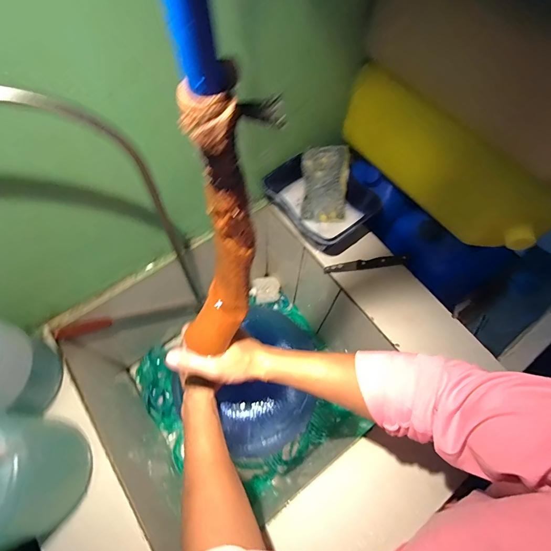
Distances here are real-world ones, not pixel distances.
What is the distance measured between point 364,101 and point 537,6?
0.243 m

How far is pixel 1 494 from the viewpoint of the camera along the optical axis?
348mm

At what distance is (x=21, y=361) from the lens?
1.531ft

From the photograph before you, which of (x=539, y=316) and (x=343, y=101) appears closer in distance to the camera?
(x=343, y=101)

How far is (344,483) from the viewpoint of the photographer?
529 millimetres

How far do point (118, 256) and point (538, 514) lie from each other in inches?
27.80

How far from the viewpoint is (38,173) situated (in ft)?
1.332

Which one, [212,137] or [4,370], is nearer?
[212,137]

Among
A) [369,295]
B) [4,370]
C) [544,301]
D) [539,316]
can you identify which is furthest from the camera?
[544,301]

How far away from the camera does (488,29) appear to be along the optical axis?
18.20 inches

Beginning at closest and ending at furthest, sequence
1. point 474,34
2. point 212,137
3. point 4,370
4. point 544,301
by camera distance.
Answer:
1. point 212,137
2. point 4,370
3. point 474,34
4. point 544,301

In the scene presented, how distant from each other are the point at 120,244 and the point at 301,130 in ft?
1.557

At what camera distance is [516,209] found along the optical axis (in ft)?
1.628

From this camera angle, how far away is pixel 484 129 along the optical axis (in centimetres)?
57.3

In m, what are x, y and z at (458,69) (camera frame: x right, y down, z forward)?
(0.293, -0.330, 0.535)

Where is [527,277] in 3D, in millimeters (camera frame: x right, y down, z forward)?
(713, 5, 951)

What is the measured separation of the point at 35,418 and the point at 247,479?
1.714ft

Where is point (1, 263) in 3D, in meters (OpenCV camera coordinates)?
(-0.442, -0.020, 0.542)

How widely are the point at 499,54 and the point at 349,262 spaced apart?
1.283 feet

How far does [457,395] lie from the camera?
32.2cm

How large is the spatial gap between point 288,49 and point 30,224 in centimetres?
58.9

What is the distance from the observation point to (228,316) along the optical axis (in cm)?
37.1

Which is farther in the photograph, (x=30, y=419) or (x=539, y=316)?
(x=539, y=316)
